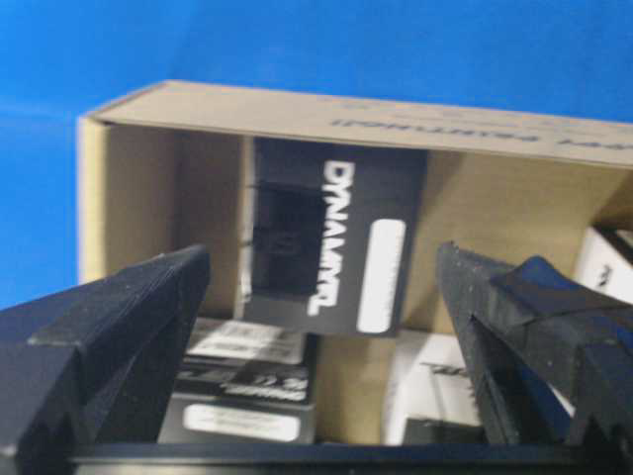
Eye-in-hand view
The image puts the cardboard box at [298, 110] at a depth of 0.183 meters.
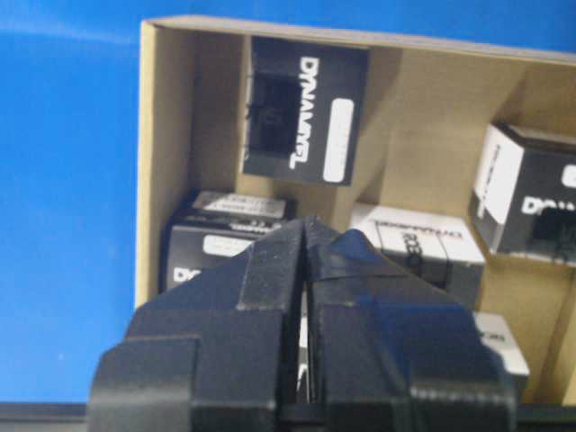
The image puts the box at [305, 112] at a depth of 0.239 meters.
